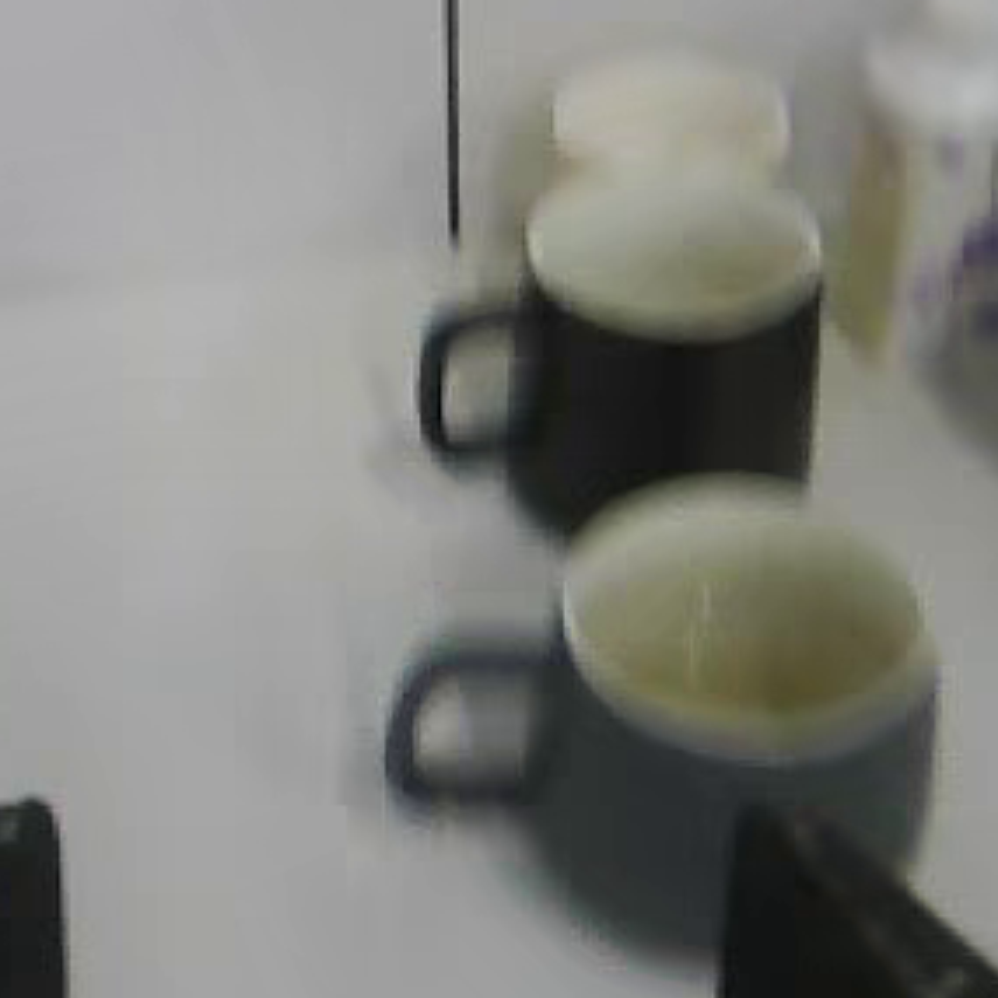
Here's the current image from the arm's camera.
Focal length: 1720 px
The cup at column 663, row 323 is roughly 4.3in across.
